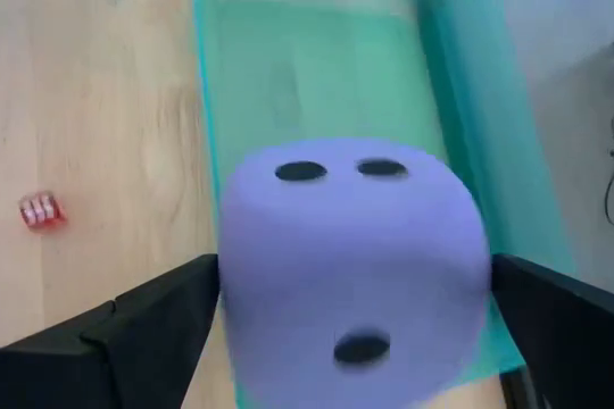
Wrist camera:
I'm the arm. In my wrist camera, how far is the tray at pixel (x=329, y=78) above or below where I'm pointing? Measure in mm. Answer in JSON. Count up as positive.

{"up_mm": 49}

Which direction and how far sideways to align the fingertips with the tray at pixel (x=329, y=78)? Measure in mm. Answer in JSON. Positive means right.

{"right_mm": -4}

